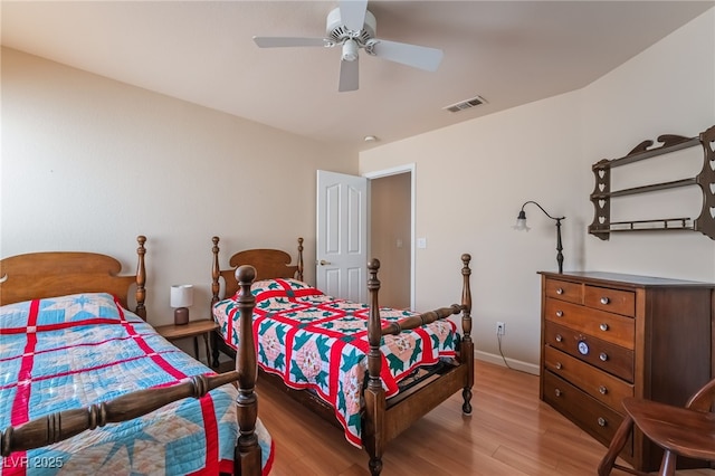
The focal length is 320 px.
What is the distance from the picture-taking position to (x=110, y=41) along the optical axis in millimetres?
2061

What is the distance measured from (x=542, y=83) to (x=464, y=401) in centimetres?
253

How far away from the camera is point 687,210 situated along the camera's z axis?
189 cm

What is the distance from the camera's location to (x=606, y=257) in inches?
95.9

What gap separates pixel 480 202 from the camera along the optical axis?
3262mm

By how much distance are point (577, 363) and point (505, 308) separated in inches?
39.0

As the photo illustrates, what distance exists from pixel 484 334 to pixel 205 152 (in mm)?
3325

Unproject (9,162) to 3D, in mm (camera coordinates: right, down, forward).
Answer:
(-2381, -516, 2164)

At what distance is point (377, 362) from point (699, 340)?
1.73 m

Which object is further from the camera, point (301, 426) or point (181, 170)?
point (181, 170)

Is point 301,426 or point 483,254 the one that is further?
point 483,254

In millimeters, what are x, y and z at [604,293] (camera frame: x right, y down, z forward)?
(1494, 334, 1909)

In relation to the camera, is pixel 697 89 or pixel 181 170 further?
pixel 181 170

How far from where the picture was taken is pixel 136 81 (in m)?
2.58

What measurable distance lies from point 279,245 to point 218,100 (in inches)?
62.6

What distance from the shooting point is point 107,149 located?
255cm

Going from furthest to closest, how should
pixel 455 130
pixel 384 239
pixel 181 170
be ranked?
1. pixel 384 239
2. pixel 455 130
3. pixel 181 170

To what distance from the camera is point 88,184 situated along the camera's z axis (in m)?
2.47

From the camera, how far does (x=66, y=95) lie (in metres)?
2.37

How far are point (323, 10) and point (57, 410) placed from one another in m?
2.12

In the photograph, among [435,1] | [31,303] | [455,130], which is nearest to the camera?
[435,1]

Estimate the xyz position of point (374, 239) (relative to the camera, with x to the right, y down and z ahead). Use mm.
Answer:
(292, 28, 5324)

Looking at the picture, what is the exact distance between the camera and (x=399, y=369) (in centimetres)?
183
